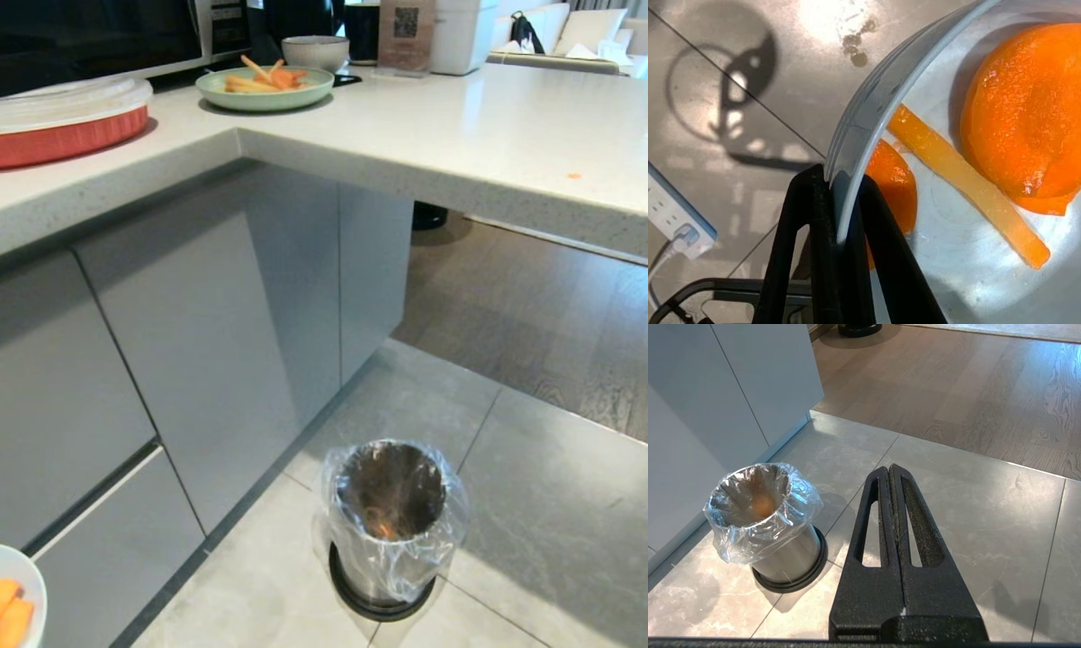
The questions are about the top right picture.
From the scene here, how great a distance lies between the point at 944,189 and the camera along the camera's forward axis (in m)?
0.150

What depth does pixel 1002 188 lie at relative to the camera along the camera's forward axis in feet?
0.475

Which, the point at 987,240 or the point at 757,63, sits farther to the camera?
the point at 757,63

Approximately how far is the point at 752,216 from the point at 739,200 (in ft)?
0.112

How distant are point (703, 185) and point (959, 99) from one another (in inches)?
28.18

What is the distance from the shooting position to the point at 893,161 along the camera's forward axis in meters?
0.137

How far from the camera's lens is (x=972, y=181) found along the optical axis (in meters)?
0.146

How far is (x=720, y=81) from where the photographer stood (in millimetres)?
759

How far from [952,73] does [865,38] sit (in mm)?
668

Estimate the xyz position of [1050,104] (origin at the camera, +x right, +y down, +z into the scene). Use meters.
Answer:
(0.044, -0.013, 0.133)

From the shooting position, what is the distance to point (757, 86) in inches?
30.35

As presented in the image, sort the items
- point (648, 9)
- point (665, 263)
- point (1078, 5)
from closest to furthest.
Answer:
point (1078, 5), point (648, 9), point (665, 263)

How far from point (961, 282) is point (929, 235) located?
0.022m

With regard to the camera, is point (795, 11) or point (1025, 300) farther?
point (795, 11)

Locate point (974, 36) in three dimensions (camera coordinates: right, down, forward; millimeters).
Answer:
(26, -30, 133)

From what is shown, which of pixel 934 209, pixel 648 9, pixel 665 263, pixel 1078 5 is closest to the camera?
pixel 1078 5

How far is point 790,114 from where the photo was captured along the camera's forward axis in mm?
793

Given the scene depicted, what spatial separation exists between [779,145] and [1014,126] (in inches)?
27.13

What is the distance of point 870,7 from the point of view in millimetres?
773

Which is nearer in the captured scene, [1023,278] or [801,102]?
[1023,278]

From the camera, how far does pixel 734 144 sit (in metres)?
0.787

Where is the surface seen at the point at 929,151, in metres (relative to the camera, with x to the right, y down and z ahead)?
(0.017, -0.002, 0.140)

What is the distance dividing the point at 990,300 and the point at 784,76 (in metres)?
0.653
